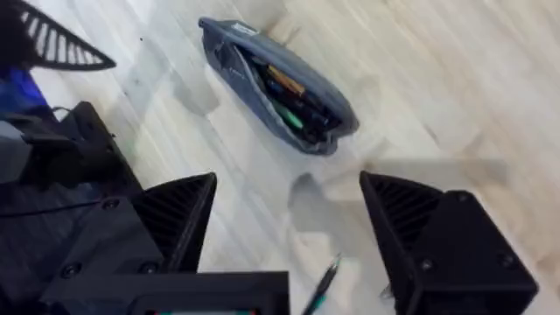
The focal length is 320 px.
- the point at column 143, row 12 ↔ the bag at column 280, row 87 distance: 272 millimetres
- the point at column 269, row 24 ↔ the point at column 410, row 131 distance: 239 millimetres
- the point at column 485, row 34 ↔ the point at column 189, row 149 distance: 413 millimetres
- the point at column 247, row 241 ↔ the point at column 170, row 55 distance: 301 millimetres
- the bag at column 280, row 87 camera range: 401 millimetres
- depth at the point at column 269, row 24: 445 millimetres
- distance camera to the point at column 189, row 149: 475 millimetres
